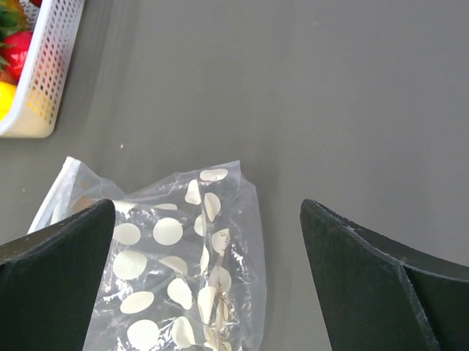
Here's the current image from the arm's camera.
Tool tip moves 520mm along its heading. Still short of the white basket at 32,117 afterwards? Answer: No.
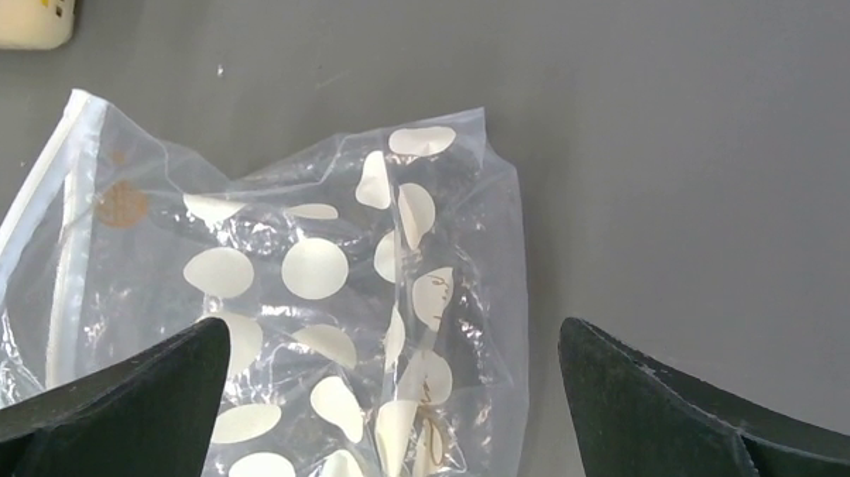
Tool tip moves 100mm along its heading. Still short of the bag at 360,266 afterwards? Answer: No.
